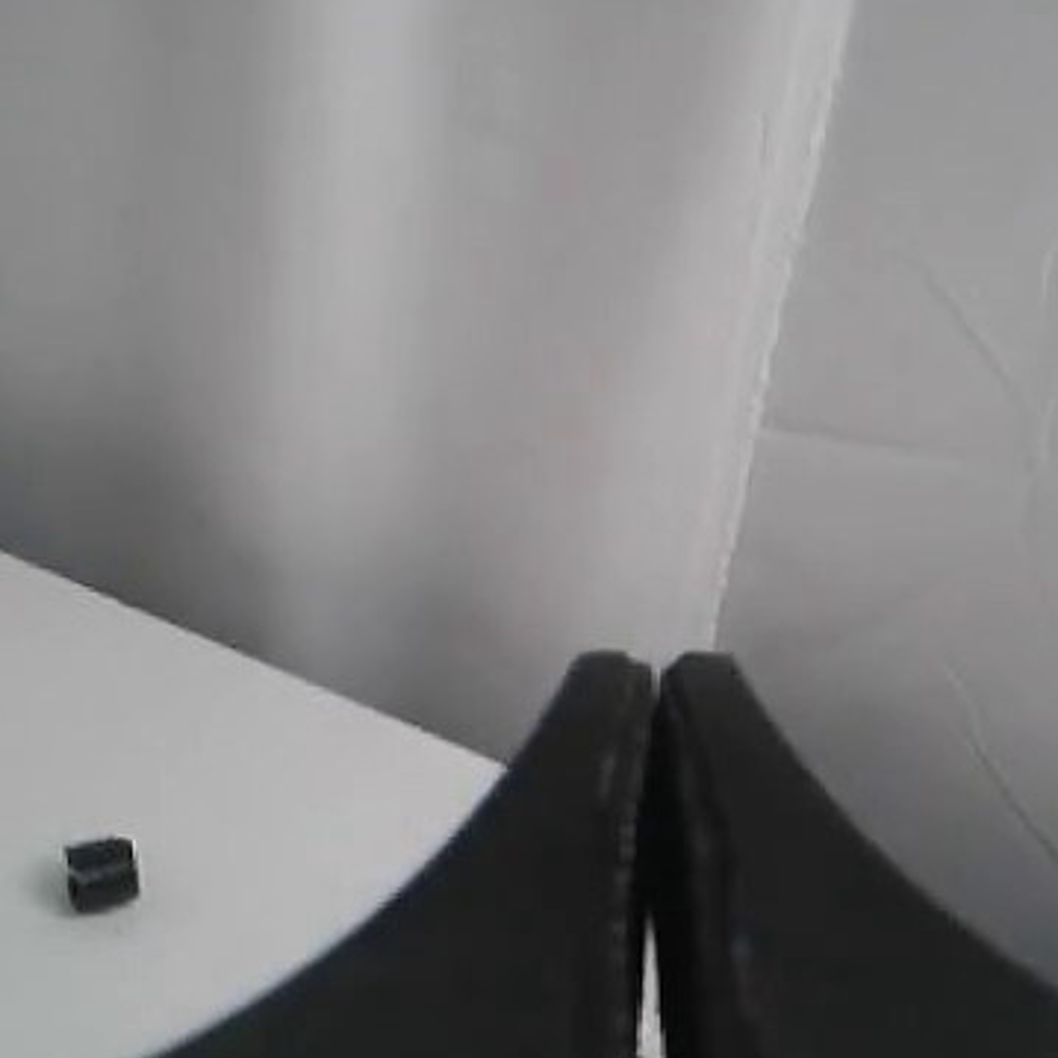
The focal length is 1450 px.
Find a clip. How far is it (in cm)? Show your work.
Position in the image: (98, 873)
Opposite edges: (67, 882), (139, 867)
Span in the image = sqrt((139 - 67)^2 + (882 - 867)^2) = 74 px
Physical span ≈ 2.5 cm
Distance from the camera = focal length * physical span / span in the image = 1450 * 2.5 / 74 = 49.0 cm
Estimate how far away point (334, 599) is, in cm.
77.0
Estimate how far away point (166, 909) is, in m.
0.526
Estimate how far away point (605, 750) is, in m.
0.097
